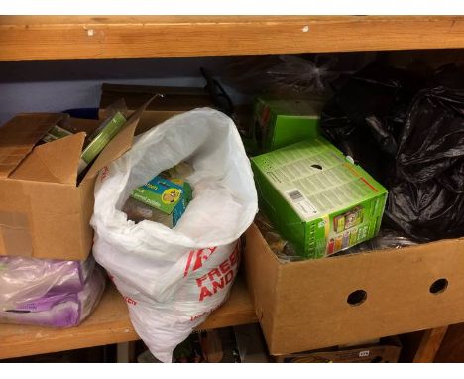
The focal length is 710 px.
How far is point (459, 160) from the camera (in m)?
1.30
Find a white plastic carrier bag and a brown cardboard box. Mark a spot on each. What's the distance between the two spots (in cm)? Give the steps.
White plastic carrier bag: pixel (196, 239), depth ≈ 119.5 cm
Brown cardboard box: pixel (349, 354), depth ≈ 157.6 cm
Gap across the image ≈ 42.4 cm
Depth gap = 157.6 − 119.5 = 38.1 cm
Straight-line distance = √(gap across the image² + depth gap²) = √(42.4² + 38.1²) = 57.0 cm
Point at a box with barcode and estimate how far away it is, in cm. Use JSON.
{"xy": [318, 197], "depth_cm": 126.0}
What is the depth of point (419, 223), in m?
1.33
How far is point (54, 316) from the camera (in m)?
1.28
